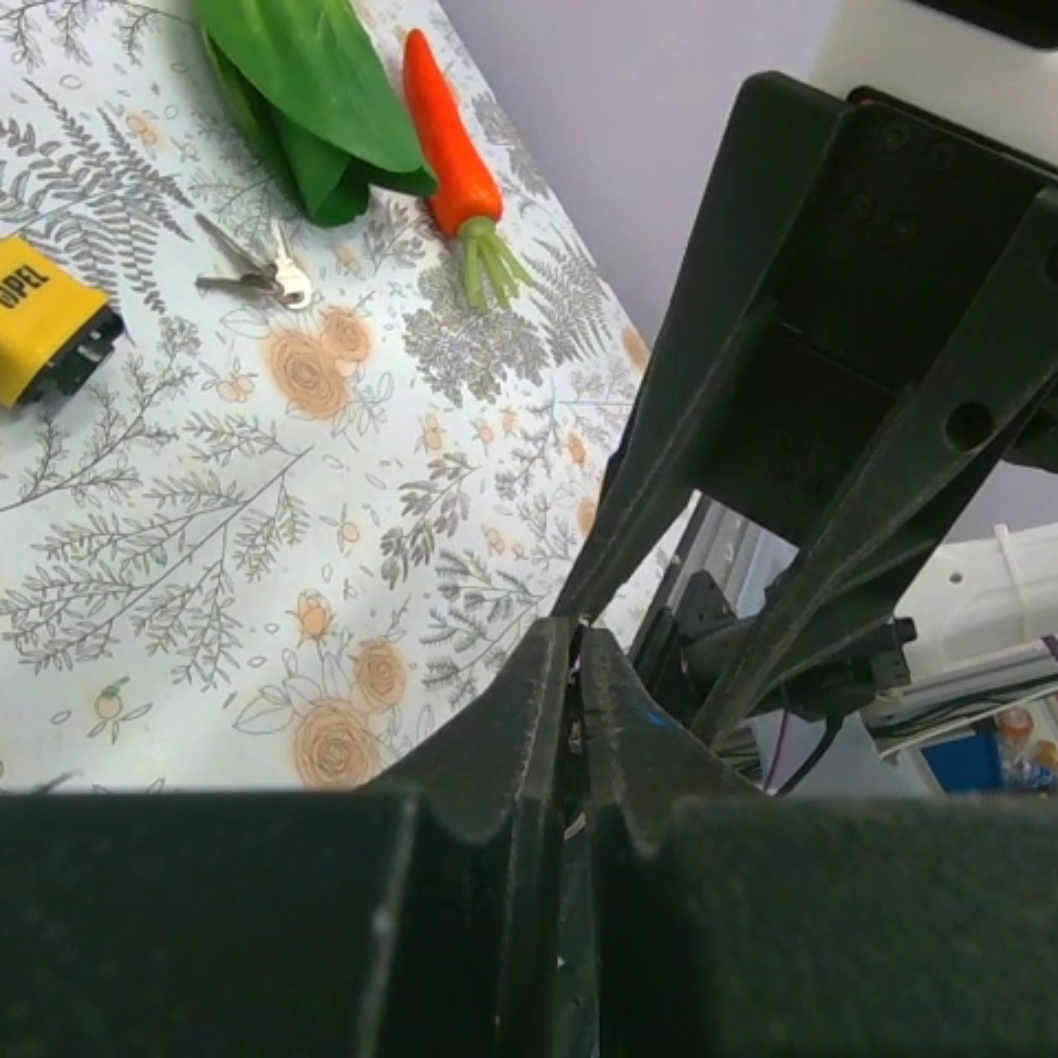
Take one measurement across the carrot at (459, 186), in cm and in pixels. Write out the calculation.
True size ≈ 17.6 cm
Opposite edges: (403, 51), (508, 303)
Size in the image = √((508 − 403)² + (303 − 51)²) = 273 px
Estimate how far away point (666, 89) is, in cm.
65.9
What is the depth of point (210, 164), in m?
0.392
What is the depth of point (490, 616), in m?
0.436
